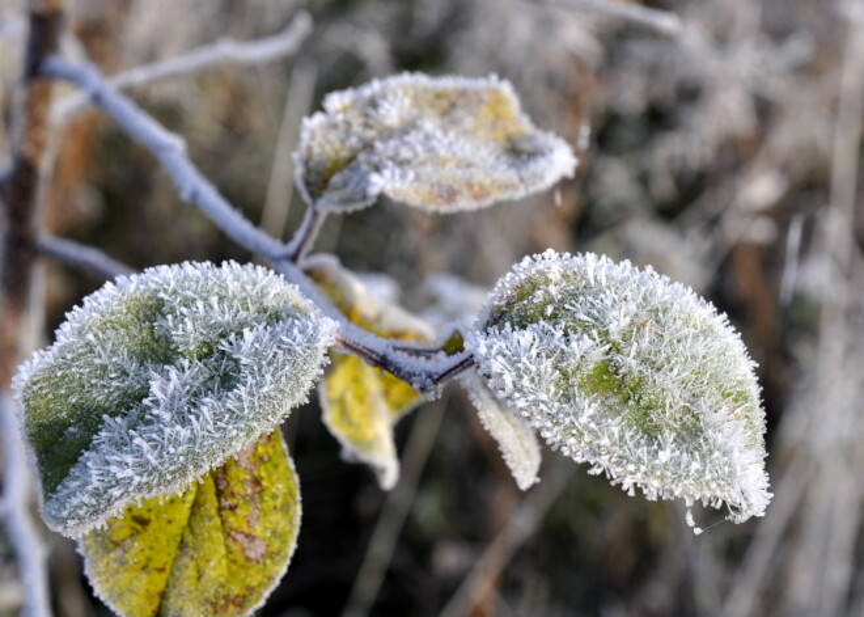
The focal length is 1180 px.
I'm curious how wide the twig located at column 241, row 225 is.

0.3 centimetres

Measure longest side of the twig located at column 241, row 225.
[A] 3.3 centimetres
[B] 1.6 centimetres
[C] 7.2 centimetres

C

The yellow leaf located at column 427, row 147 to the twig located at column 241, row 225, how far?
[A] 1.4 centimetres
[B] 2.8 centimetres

B

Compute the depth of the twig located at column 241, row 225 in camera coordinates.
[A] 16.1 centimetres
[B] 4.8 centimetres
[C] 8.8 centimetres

A

